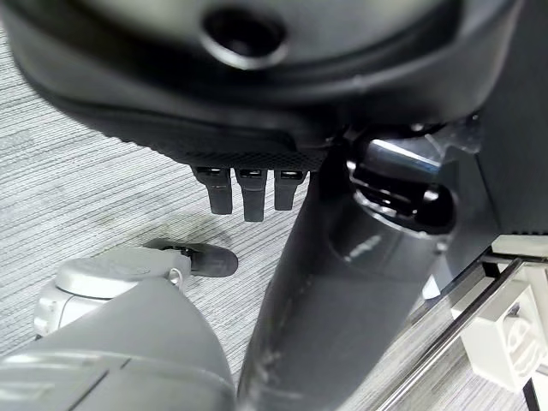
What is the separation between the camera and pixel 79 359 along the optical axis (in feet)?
0.306

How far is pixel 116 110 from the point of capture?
0.060 m

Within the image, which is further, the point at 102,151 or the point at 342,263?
the point at 102,151

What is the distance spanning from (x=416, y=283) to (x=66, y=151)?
2.297 feet

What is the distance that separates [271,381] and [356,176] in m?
0.077

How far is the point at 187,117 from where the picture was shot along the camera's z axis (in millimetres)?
62

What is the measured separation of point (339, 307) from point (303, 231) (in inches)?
0.93

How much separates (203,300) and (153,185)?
0.298 metres

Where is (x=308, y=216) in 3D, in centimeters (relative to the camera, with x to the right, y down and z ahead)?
(0.7, 0.0, 7.6)

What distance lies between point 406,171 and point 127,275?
0.280 meters

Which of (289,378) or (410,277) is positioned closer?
(410,277)

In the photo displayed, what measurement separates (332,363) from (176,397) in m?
0.054

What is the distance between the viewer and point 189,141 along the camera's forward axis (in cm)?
7.2

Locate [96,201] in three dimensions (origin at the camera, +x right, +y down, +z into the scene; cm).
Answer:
(-40.7, -2.8, 56.1)

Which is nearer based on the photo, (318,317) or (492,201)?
(318,317)

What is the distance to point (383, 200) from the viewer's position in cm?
6.4

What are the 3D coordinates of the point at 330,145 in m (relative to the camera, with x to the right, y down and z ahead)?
(0.012, -0.020, 0.073)

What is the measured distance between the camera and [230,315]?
66.4 cm

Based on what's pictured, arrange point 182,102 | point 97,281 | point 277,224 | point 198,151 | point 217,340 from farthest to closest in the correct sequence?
point 277,224 → point 97,281 → point 217,340 → point 198,151 → point 182,102

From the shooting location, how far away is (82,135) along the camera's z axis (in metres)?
0.553

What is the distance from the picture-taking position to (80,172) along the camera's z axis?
552 millimetres

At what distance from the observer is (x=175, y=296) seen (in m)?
0.178

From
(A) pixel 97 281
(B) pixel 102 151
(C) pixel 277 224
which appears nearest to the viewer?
(A) pixel 97 281
